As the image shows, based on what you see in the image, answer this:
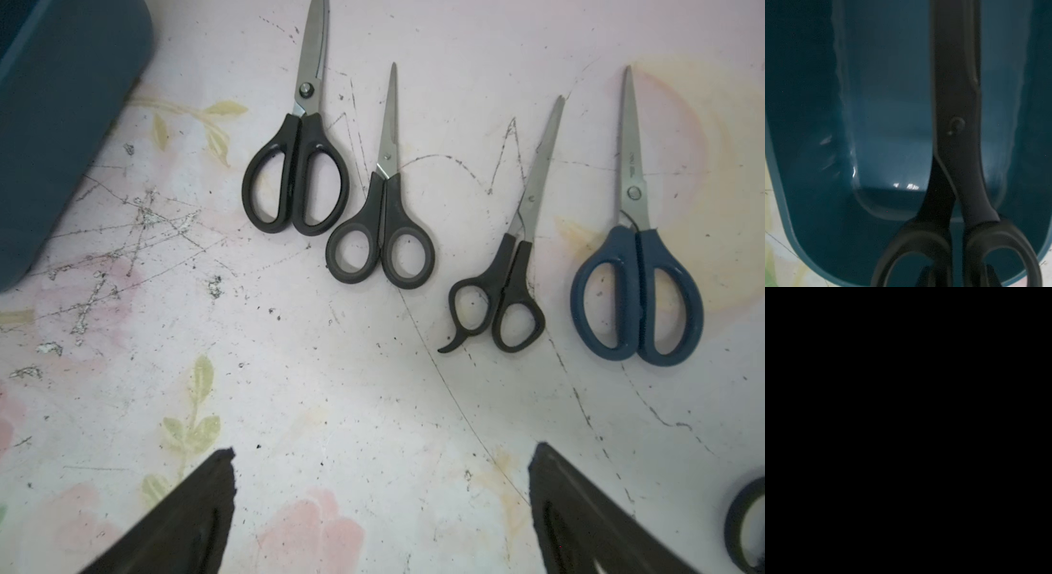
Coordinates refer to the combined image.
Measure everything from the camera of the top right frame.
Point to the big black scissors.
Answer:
[956, 124]

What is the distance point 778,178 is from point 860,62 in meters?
0.09

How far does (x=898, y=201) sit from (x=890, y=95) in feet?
0.29

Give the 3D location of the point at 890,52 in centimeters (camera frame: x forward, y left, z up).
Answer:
(17.2, 1.1, 6.3)

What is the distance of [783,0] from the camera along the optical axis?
5.43 inches

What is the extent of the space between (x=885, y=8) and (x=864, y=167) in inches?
4.62

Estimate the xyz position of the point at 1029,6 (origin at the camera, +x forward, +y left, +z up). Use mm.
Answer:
(142, -85, 90)

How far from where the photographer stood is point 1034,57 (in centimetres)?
14.6

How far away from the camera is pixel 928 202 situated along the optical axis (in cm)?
9.1

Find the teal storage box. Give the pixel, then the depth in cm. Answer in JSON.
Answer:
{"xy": [785, 100], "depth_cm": 14.3}

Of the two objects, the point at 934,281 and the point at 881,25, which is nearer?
the point at 934,281

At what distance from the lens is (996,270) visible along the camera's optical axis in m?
0.13

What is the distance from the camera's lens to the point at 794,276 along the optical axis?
0.25 m

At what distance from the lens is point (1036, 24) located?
0.464 feet

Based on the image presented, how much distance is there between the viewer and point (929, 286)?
0.256 feet

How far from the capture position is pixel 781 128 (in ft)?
0.46

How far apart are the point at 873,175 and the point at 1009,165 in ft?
0.39

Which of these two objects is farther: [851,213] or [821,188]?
[851,213]

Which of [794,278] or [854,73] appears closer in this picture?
[854,73]
